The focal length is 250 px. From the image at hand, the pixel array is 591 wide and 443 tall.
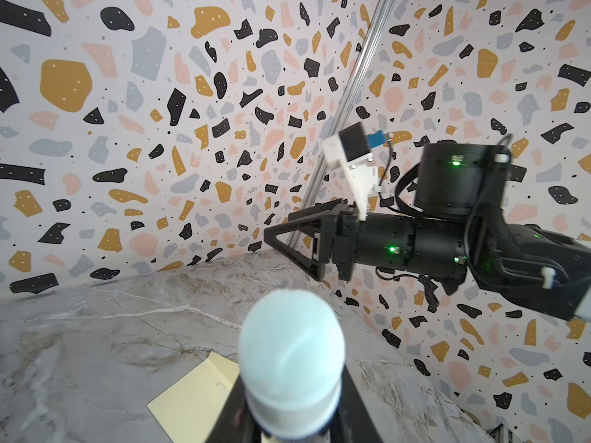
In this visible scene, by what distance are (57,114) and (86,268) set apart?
27.0 cm

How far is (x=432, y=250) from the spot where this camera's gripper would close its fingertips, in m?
0.199

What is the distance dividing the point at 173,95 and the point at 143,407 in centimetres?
46.9

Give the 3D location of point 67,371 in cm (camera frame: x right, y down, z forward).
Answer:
(-32.7, 20.0, 34.7)

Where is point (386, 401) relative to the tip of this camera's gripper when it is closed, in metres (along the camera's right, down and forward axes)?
(0.190, 0.296, 0.409)

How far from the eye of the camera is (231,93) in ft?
1.717

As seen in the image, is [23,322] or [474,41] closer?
[23,322]

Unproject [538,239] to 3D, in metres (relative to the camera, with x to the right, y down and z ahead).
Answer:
(0.215, 0.015, 0.217)

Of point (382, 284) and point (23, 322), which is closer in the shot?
point (23, 322)

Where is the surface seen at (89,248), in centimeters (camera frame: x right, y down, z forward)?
(-39.1, 4.8, 47.2)

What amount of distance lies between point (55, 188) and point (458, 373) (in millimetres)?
932

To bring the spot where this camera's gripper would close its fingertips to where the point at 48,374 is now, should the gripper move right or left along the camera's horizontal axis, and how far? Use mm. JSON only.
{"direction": "left", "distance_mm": 343}

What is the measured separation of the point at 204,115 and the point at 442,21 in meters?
0.610

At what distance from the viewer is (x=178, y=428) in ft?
1.107

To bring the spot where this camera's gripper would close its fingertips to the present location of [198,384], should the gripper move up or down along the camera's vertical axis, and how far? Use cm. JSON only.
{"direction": "down", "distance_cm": 19.5}

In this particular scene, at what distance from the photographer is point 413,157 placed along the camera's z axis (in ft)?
2.232

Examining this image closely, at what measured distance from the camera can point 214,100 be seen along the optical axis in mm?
506

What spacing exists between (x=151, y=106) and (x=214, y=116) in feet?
0.377

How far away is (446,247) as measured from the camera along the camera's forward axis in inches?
9.24

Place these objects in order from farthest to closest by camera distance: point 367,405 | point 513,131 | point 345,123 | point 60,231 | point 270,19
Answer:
point 345,123 > point 513,131 > point 270,19 > point 367,405 > point 60,231

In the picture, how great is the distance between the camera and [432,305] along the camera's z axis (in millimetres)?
653

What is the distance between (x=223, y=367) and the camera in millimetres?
435

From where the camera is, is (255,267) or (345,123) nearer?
(255,267)

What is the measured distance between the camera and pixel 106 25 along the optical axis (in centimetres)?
35.8

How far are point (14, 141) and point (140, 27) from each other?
22.9 cm

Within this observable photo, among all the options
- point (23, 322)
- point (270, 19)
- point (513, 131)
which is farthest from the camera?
point (513, 131)

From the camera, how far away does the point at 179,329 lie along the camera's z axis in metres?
0.468
